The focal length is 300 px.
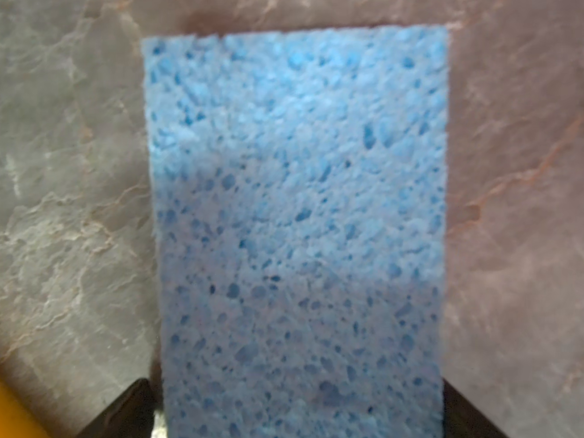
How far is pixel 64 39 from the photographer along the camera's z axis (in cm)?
9.0

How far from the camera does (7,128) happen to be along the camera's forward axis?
9.0 cm

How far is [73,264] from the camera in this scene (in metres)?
0.09

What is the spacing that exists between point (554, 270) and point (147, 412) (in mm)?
134

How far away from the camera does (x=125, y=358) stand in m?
0.10

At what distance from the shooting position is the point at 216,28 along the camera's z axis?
90 millimetres

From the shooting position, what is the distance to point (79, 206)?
0.302ft

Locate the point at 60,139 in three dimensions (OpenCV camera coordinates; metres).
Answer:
(-0.071, -0.023, 0.091)

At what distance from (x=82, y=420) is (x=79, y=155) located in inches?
3.18

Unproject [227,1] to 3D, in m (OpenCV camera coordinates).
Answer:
(-0.019, -0.060, 0.090)

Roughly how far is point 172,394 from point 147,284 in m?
0.03

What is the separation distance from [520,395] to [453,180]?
0.07 metres

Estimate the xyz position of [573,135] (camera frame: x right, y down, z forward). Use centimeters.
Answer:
(8.5, -2.3, 9.4)

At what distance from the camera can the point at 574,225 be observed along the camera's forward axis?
0.312 ft

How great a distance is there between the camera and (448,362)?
97mm

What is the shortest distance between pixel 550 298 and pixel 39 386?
16.6cm

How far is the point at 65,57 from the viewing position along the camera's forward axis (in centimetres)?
9.0

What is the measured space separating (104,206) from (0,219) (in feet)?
0.11
